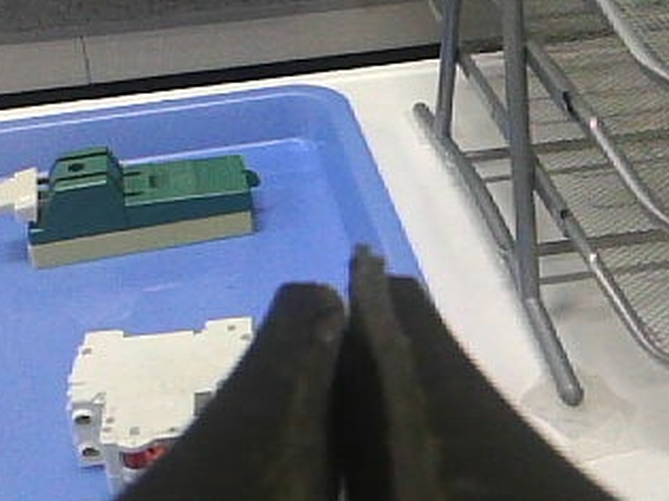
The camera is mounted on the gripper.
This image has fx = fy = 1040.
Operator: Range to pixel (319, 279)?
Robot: 53.9 centimetres.
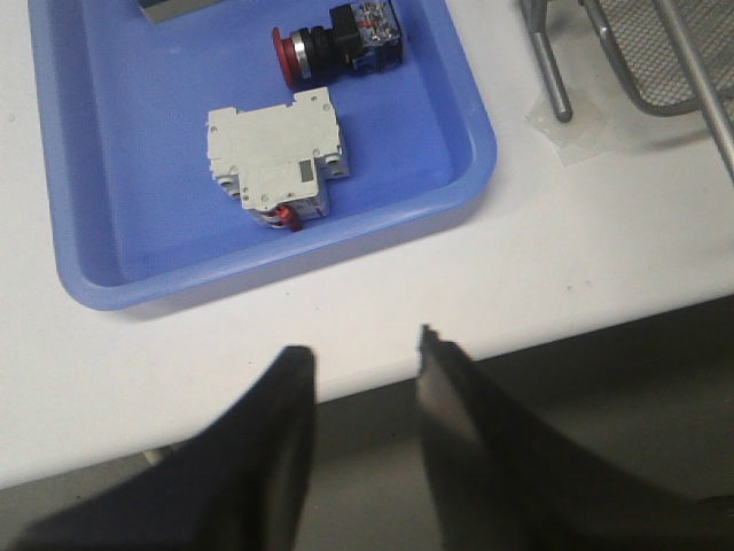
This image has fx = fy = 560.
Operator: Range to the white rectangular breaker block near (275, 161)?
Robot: 31.3 centimetres.
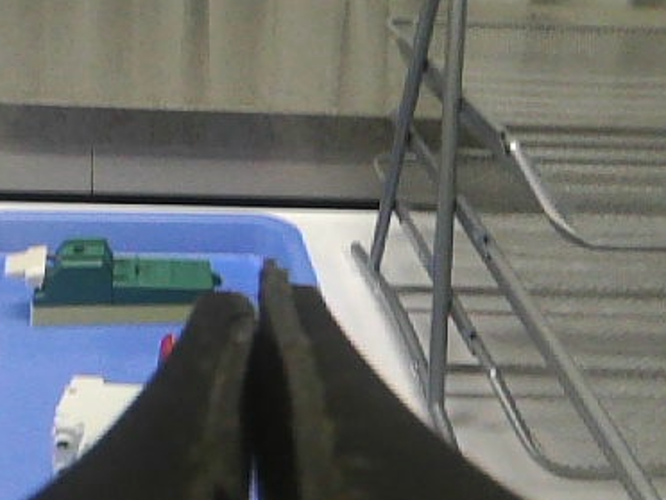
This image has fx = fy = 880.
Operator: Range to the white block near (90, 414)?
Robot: 44.3 centimetres.
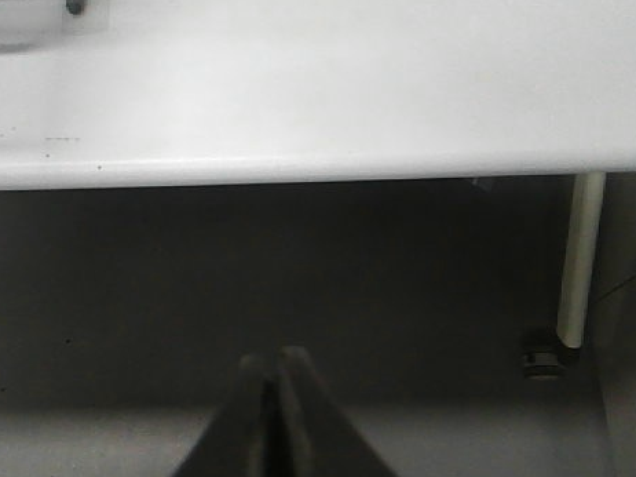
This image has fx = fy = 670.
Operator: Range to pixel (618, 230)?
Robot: 105.9 centimetres.
